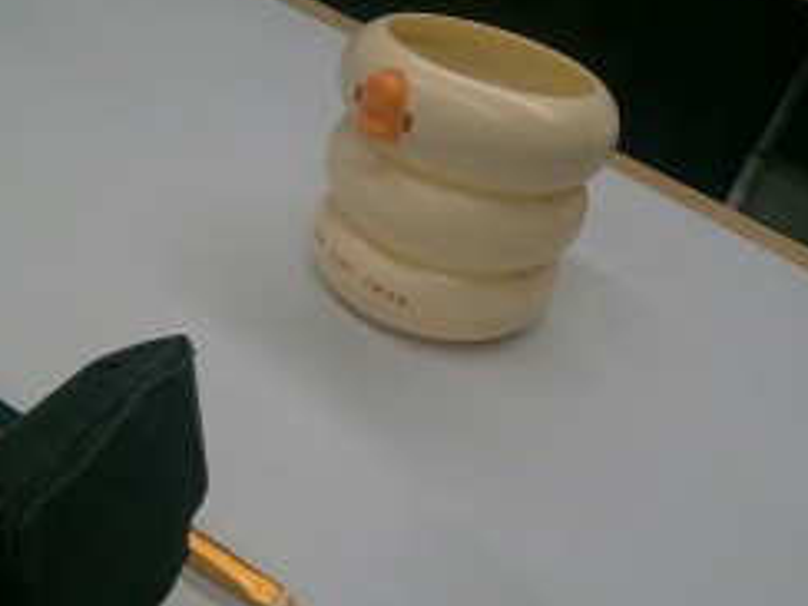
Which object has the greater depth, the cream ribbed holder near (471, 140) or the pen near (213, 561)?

cream ribbed holder

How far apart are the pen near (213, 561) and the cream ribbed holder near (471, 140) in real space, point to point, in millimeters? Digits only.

140

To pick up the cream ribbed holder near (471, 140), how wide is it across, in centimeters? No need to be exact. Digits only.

10

